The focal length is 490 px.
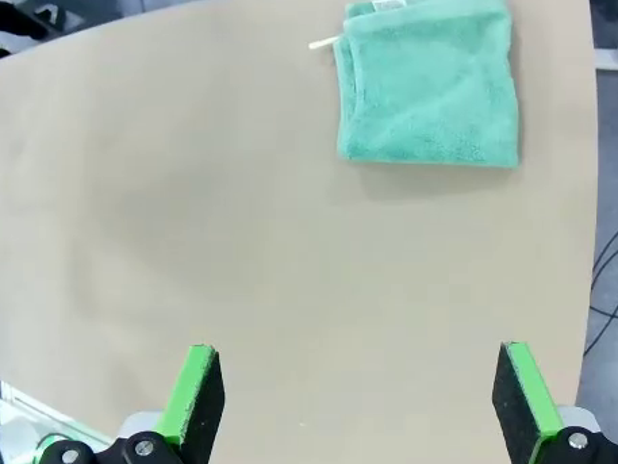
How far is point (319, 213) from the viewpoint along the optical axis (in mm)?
504

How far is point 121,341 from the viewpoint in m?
0.613

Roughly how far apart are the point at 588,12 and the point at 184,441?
50.2 centimetres

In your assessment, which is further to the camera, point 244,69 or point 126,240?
point 126,240

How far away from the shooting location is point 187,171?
0.576 m

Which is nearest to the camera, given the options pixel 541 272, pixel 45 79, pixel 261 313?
pixel 541 272

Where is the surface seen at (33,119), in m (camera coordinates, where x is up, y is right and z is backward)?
(0.187, -0.468, -0.723)

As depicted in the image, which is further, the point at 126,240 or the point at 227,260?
the point at 126,240

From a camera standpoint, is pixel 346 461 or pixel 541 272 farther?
pixel 346 461

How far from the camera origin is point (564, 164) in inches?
16.00

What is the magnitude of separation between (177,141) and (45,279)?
1.071 ft

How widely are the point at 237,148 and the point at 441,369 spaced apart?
32.5 centimetres

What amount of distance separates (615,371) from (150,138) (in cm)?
124.2

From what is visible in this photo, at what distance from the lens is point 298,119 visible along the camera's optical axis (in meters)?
0.519

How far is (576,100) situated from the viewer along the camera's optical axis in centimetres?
40.2

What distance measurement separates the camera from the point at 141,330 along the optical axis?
599 mm

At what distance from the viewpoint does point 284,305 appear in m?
0.516

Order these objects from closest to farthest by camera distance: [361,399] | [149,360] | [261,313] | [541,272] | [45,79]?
[541,272], [361,399], [261,313], [149,360], [45,79]

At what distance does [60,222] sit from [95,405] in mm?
273

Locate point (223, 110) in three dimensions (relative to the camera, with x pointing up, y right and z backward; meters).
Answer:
(0.142, -0.101, -0.559)

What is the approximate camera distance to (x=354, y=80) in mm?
477

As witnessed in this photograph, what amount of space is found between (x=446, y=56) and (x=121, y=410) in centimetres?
59.7

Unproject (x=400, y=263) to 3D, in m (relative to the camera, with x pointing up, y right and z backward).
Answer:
(-0.030, 0.089, -0.467)
